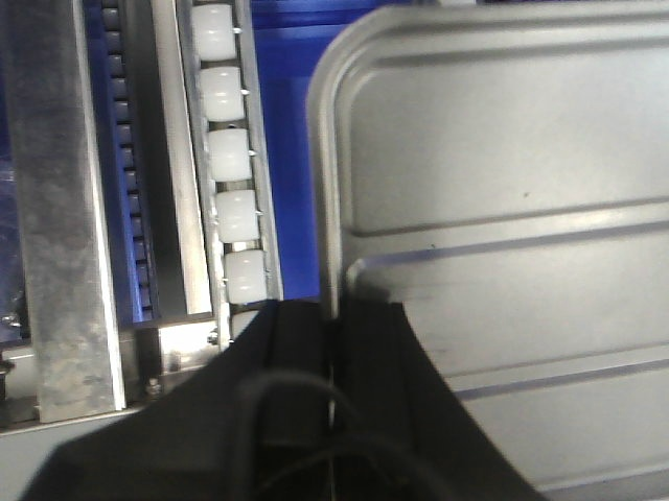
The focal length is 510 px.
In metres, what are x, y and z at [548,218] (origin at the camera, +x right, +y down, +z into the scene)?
(0.059, -0.002, 0.136)

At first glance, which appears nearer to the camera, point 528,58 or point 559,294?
point 528,58

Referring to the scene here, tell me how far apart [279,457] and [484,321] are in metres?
0.081

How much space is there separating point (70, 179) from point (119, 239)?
0.040 metres

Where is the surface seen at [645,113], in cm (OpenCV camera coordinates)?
(7.7, -2.7, 12.4)

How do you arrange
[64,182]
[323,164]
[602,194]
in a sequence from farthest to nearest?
[64,182] > [602,194] > [323,164]

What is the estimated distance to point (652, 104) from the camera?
12.3 cm

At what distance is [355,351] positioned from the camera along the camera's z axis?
0.299ft

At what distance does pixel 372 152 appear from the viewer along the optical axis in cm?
11.2

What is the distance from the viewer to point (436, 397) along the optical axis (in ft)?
0.262

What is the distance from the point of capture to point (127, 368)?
0.869 ft

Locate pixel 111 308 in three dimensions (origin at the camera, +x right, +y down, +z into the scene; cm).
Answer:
(-10.4, 4.0, 25.5)

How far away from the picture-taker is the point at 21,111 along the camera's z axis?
0.256m

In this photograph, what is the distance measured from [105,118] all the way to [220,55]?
71 millimetres

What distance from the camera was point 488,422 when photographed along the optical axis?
139 mm

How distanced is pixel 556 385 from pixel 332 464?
0.087m

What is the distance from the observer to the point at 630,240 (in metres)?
0.133

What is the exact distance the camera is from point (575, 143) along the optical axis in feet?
0.392

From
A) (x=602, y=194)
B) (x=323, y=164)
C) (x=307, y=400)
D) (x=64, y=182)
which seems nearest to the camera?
(x=307, y=400)

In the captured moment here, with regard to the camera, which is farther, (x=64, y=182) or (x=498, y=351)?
(x=64, y=182)

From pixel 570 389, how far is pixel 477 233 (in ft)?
0.186

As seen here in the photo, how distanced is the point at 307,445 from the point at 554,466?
4.31 inches

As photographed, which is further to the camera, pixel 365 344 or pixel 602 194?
pixel 602 194
